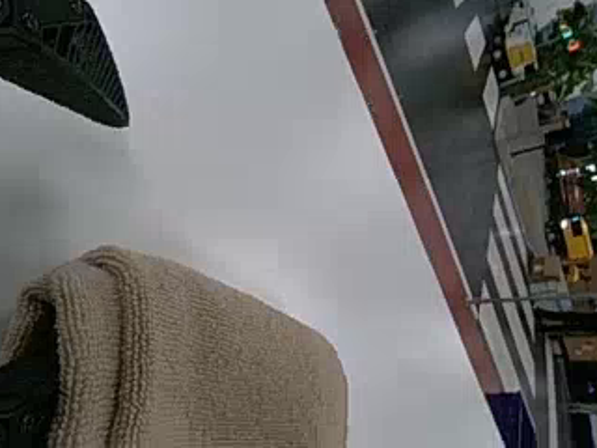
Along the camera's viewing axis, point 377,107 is 269.5 cm out.
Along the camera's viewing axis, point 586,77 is 767.0 cm out.
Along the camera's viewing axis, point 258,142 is 30.4 cm out.
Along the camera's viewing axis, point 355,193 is 41.9 cm out.
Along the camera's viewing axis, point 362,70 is 262.0 cm out.
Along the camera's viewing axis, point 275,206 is 30.8 cm out.
